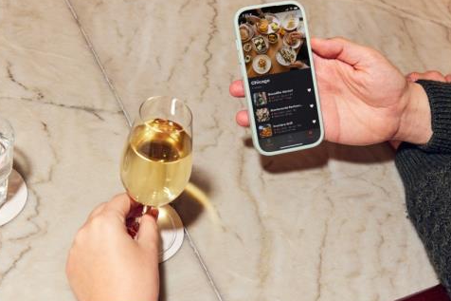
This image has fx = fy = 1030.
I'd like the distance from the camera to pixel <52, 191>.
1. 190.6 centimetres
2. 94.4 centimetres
2
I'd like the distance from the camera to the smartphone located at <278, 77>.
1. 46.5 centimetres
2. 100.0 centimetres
2
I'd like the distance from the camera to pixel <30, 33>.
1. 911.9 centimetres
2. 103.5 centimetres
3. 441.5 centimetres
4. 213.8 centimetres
2
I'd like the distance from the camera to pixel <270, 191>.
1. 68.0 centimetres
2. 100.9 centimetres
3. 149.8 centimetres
2
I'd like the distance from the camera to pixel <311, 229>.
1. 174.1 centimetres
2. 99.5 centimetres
2
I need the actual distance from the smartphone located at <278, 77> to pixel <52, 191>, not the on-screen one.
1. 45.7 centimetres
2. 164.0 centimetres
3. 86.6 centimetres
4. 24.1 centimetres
4
